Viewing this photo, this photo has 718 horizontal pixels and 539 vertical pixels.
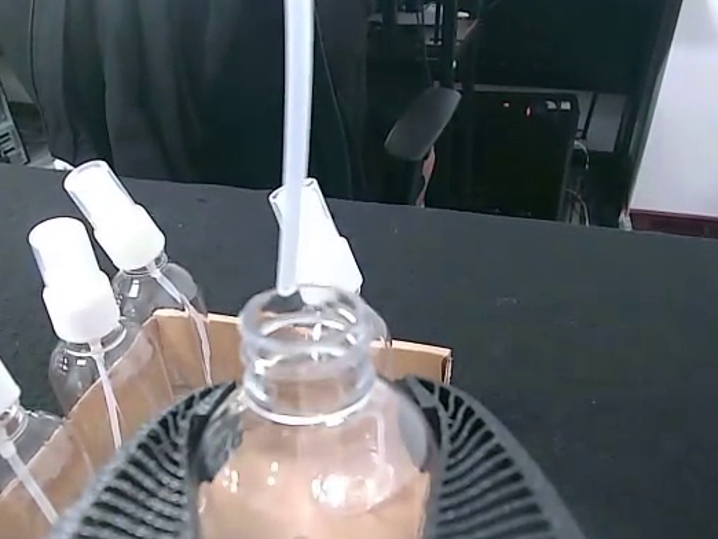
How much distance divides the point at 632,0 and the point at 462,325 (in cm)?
135.4

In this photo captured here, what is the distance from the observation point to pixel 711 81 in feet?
4.981

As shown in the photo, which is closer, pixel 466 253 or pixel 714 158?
pixel 466 253

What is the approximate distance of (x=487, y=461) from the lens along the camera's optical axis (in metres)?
0.097

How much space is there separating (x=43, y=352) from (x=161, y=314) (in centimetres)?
13.7

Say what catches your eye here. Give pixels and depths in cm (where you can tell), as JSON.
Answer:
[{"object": "cardboard box", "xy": [164, 337], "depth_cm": 26.1}, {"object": "uncapped bottle", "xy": [315, 505]}]

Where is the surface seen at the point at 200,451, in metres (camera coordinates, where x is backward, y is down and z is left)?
(-0.105, 0.031, 0.027)

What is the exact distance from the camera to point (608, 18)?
144.0 centimetres

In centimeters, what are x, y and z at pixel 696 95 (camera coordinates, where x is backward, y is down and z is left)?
(-154.6, -42.3, -82.1)

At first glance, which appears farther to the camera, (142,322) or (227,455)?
(142,322)

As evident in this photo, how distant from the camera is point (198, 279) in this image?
392 millimetres

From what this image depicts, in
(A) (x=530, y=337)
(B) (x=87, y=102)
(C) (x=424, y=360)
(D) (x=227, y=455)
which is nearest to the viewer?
(D) (x=227, y=455)

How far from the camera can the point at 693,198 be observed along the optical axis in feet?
5.492

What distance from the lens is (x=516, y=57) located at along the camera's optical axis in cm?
151.5

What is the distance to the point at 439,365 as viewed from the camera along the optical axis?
267 mm

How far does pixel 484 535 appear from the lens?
8.2 centimetres

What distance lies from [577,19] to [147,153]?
3.956 feet

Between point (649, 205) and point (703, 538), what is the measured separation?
1650 mm
